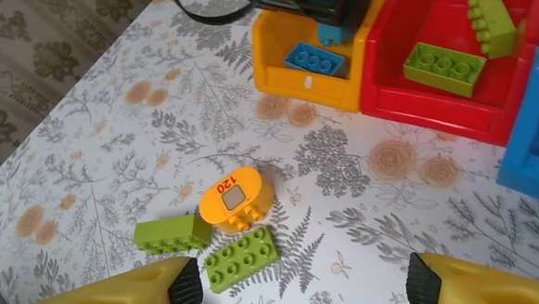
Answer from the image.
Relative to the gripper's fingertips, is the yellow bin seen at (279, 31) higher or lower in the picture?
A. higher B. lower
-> A.
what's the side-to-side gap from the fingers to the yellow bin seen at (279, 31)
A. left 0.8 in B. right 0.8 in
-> A.
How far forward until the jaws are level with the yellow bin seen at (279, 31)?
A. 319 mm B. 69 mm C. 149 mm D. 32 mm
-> A.
